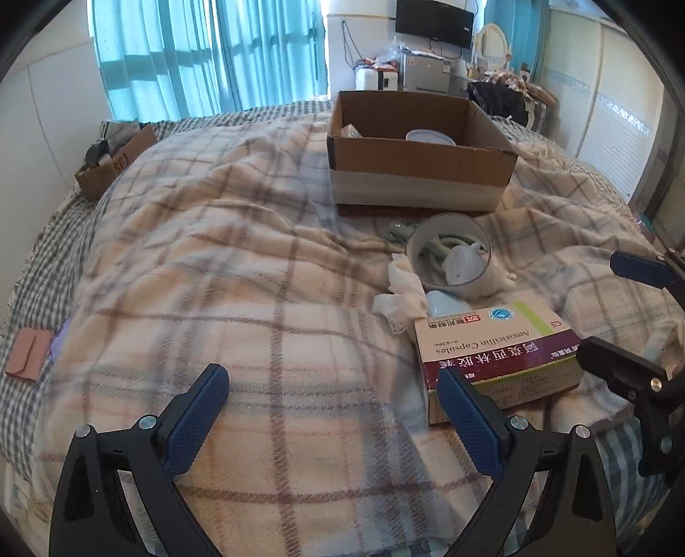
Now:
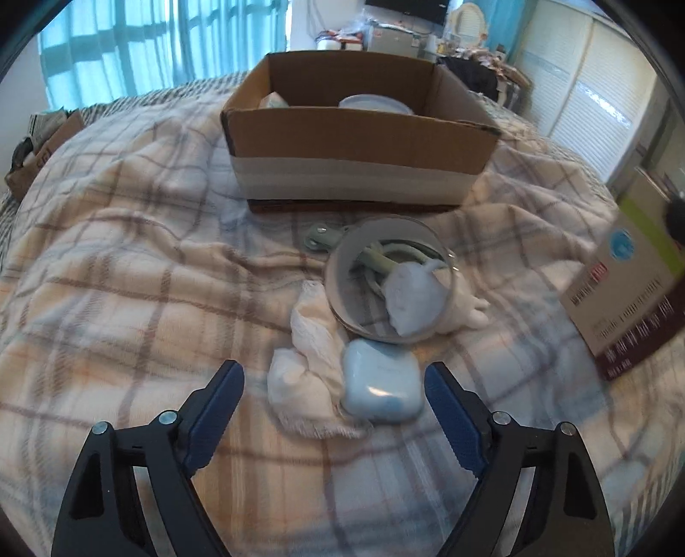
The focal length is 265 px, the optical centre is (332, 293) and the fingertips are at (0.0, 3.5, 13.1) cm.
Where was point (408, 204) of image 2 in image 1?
[455, 210]
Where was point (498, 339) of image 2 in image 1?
[524, 293]
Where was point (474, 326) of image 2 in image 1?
[507, 289]
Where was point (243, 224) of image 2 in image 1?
[336, 221]
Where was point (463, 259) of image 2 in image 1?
[497, 249]
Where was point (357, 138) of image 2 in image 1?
[421, 162]
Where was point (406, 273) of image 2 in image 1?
[459, 251]
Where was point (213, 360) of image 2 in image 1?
[332, 298]
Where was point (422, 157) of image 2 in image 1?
[464, 176]
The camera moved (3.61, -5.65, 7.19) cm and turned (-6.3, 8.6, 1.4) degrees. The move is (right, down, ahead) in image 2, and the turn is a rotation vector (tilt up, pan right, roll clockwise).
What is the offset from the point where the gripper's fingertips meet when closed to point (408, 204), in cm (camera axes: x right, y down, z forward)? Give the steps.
Same point in image 1: (455, 210)
Lens distortion: too large to triangulate
Depth ≈ 22.7 cm
Right of the camera ≈ 7.0 cm
Down from the camera ≈ -8.2 cm
Offset = (right, down, depth) - fingertips = (7.0, -8.2, 22.7) - (0.0, 3.5, 13.1) = (7.0, -11.7, 9.6) cm
Between the fingers? no
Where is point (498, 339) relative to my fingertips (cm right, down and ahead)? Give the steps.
Same point in image 1: (524, 293)
Lens distortion: too large to triangulate
Depth ≈ 14.6 cm
Right of the camera ≈ 10.9 cm
Down from the camera ≈ 3.0 cm
Offset = (right, down, depth) - fingertips = (10.9, 3.0, 14.6) - (0.0, 3.5, 13.1) = (10.9, -0.5, 1.5) cm
Between the fingers? no
